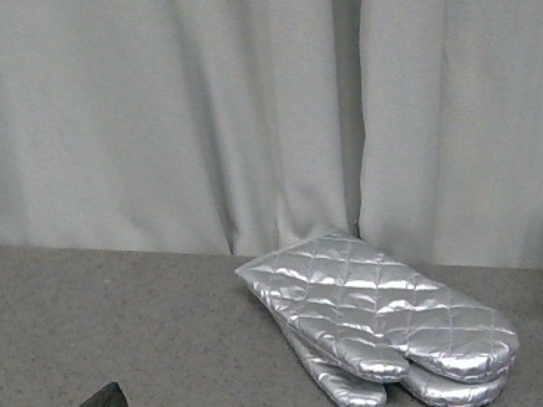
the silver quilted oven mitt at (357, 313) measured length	28 cm
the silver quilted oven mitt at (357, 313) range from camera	56 cm
